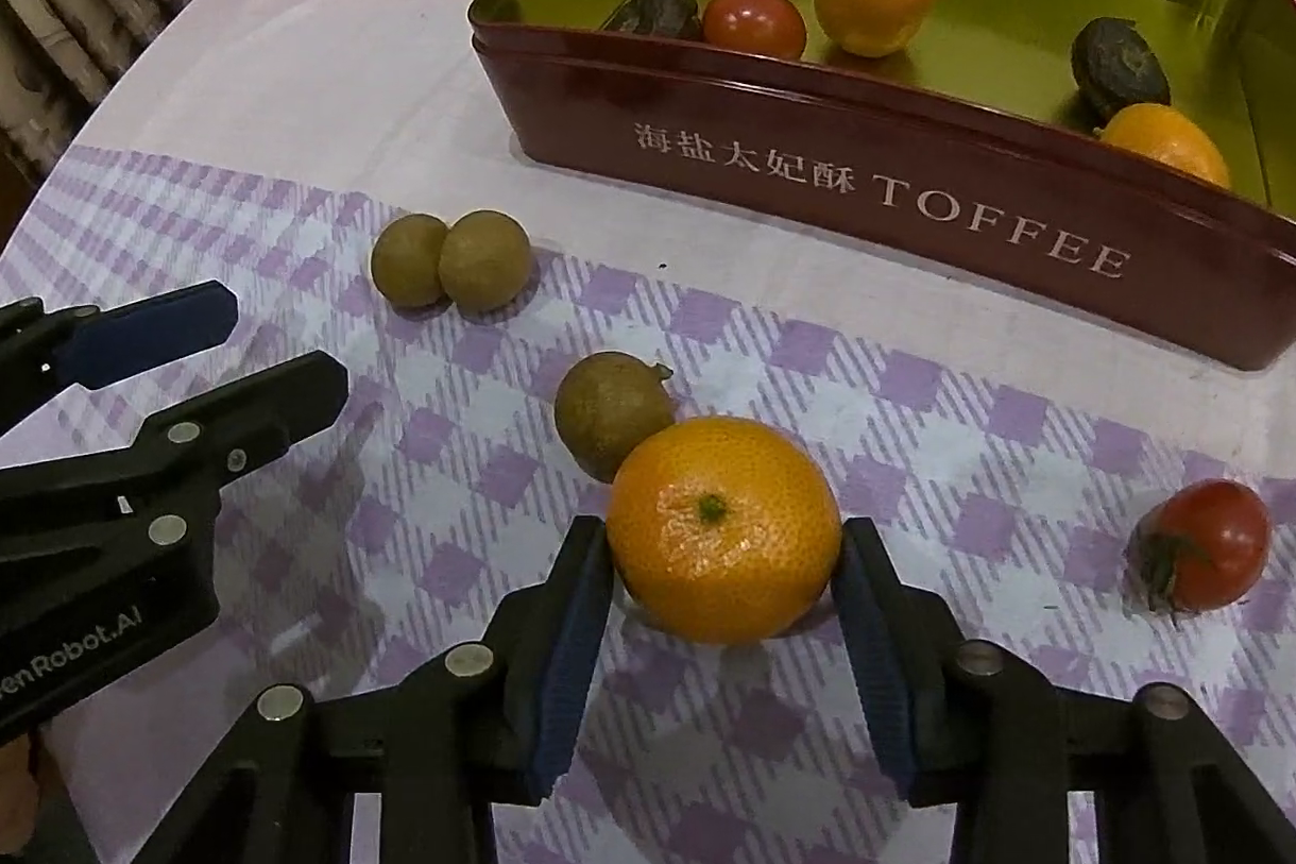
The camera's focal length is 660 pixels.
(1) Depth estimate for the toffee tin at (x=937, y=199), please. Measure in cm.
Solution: 13.5 centimeters
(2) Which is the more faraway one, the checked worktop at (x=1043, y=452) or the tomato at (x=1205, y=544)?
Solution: the checked worktop
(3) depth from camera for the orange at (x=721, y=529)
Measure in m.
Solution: 0.101 meters
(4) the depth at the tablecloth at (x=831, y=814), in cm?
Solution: 10.4 centimeters
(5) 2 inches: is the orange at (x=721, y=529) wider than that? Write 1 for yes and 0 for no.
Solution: 0
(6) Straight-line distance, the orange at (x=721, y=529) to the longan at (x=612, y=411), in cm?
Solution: 3.6 centimeters
